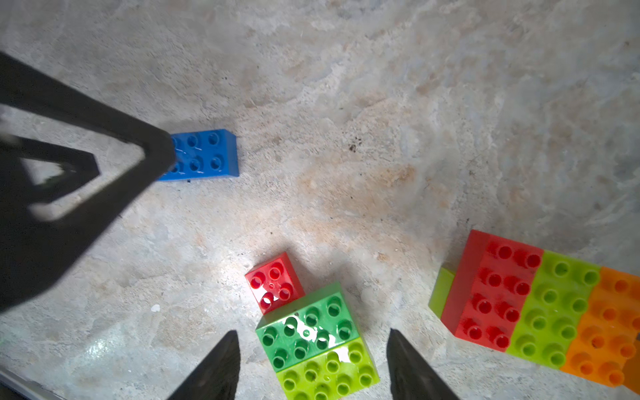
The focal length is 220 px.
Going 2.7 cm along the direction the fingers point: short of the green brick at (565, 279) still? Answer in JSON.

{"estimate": true}

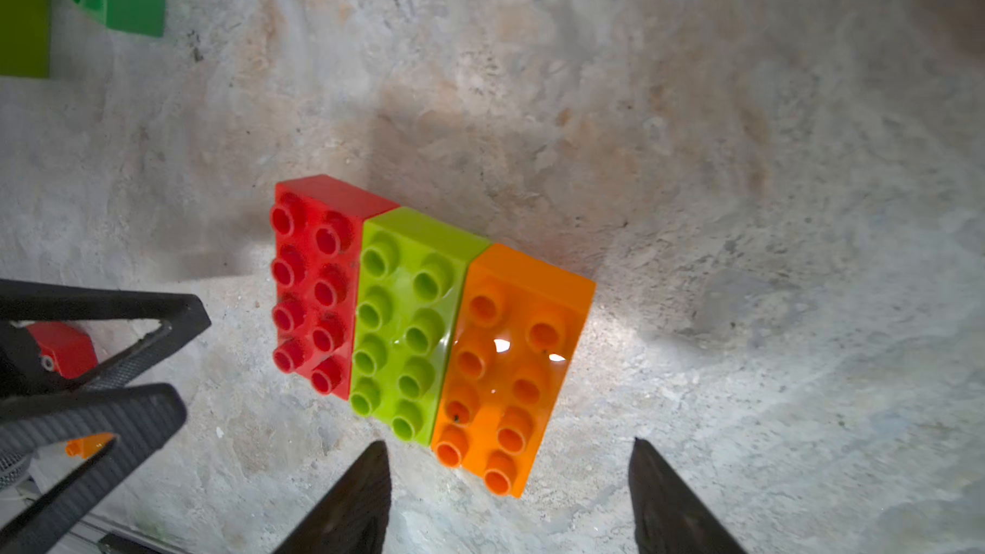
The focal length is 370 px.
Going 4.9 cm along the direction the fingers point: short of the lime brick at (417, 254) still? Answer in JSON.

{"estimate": false}

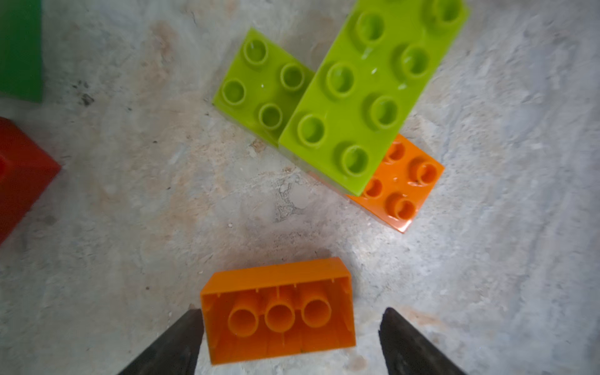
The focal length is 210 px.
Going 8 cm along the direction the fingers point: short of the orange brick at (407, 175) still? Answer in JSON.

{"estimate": false}

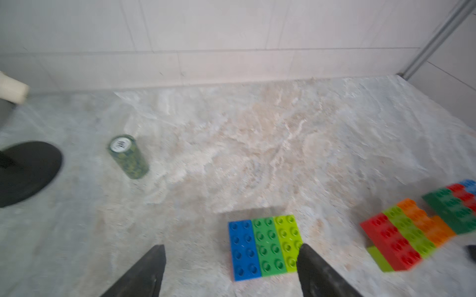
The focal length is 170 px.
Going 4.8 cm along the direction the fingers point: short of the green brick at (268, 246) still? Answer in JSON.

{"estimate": true}

